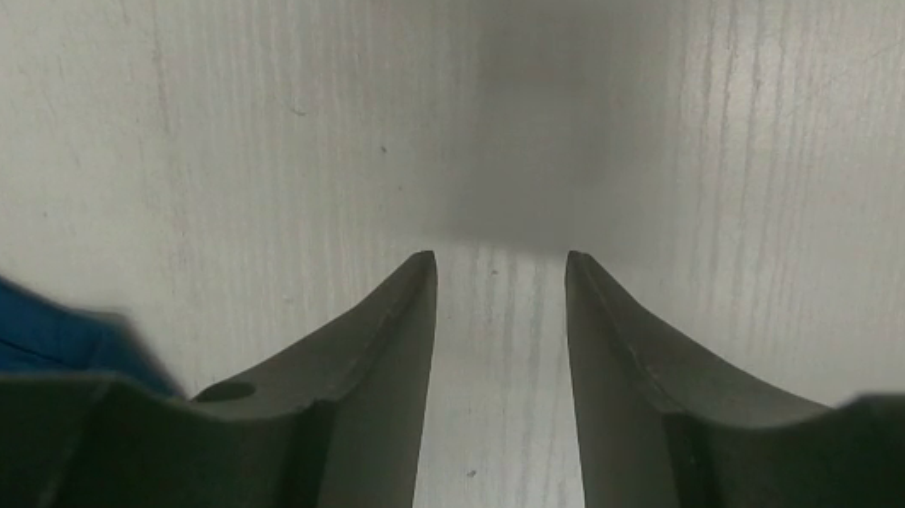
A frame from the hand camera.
Prompt: Hey, is the navy shirt at (23, 331) within 30 centimeters of your fingertips right now?
Response: Yep.

